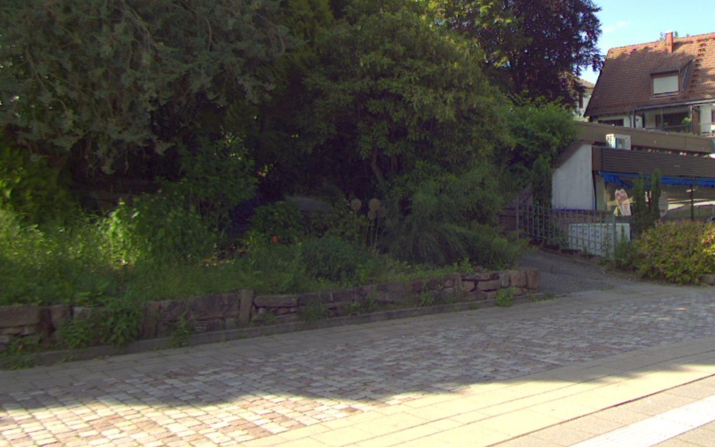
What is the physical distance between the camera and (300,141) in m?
10.6

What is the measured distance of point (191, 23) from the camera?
8343 mm

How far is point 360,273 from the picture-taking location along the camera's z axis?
9.14 m

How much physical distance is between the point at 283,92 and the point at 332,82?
4.26ft

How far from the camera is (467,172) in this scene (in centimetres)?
1046

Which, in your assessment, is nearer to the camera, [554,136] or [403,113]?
[403,113]

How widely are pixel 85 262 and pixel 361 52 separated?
18.1 ft

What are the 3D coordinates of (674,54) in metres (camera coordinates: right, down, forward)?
(26.11, -13.37, 55.24)

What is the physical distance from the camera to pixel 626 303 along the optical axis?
9.78m

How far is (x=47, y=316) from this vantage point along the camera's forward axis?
685 centimetres

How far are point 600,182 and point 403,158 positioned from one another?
38.1 ft

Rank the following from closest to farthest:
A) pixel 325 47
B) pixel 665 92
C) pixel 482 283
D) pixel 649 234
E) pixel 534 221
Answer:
pixel 482 283
pixel 325 47
pixel 649 234
pixel 534 221
pixel 665 92

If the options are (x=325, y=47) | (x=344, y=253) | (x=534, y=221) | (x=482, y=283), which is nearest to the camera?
(x=344, y=253)

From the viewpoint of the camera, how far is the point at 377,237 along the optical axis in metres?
11.2

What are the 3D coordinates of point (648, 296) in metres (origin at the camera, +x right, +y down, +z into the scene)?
(4.56, 1.11, 10.69)

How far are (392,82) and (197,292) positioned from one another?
13.8 feet

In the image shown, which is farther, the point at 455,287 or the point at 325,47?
the point at 325,47

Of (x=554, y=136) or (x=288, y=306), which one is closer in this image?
(x=288, y=306)

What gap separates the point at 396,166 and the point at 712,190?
17327mm

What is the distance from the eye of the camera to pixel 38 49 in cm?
710

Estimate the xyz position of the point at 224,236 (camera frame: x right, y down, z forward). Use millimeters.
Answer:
(-1875, 173, 10401)

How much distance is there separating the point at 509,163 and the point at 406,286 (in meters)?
9.81

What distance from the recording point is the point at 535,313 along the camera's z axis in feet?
30.2
